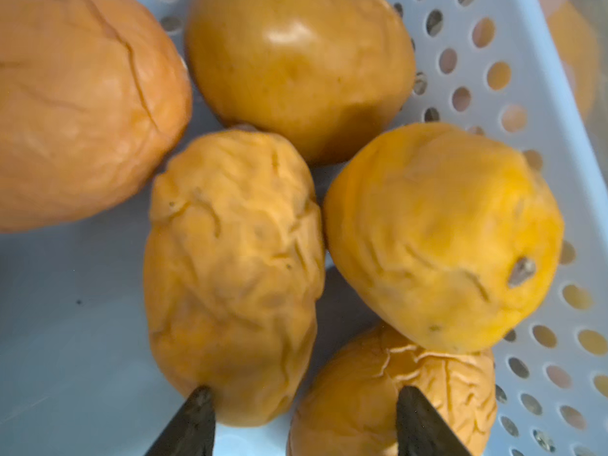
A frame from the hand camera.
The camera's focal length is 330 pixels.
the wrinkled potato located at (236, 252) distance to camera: 87 millimetres
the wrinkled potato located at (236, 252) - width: 51 millimetres
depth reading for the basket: 109 millimetres
